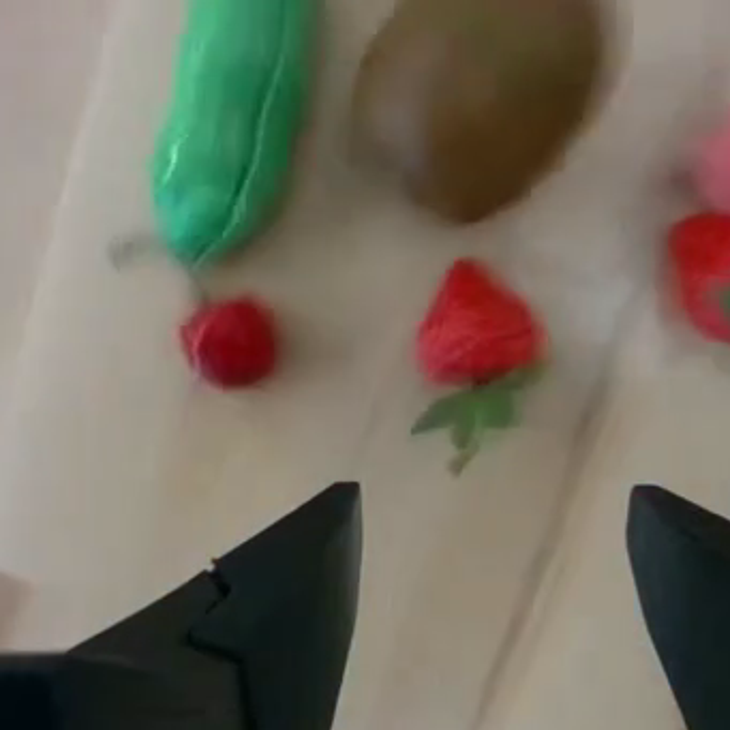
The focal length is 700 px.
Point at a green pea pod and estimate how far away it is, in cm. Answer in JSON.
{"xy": [245, 63], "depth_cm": 16.6}
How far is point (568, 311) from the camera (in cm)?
19.2
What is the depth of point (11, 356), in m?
0.199
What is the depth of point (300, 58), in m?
0.178
